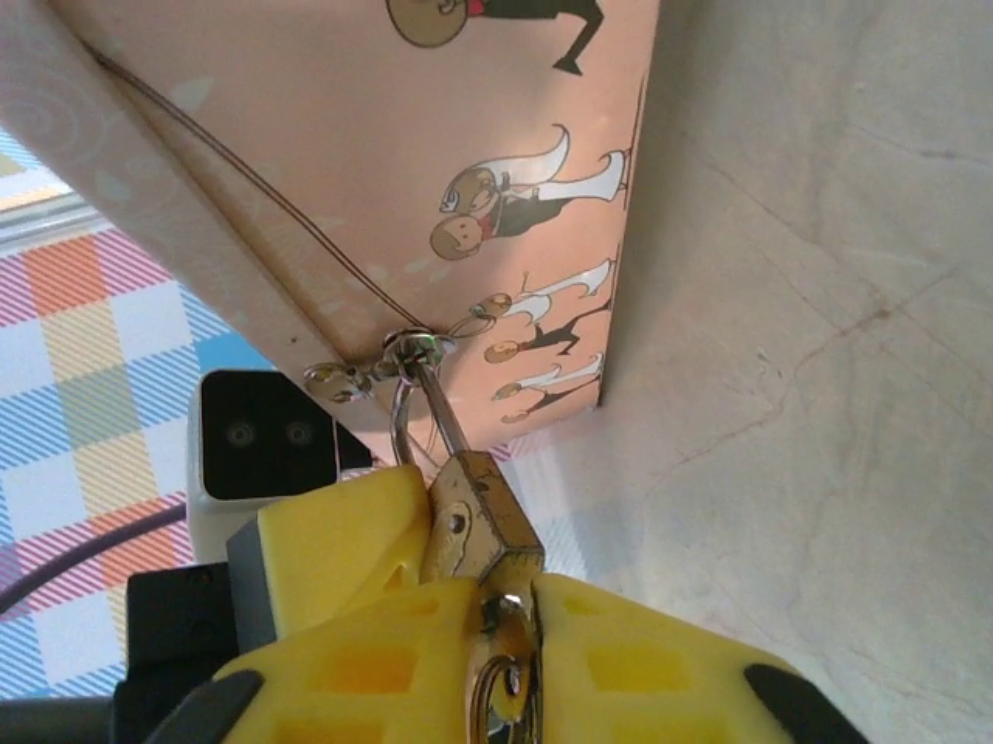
In the image, the sideways direction away from the pink tin at [388, 171] for the gripper is right.
In camera directions, the padlock at [481, 520] must be moved to the pink tin at [388, 171] by 0.015 m left, 0.056 m up and 0.002 m back.
Vertical direction of the pink tin at [388, 171] from the key at [506, 682] in the frame: up
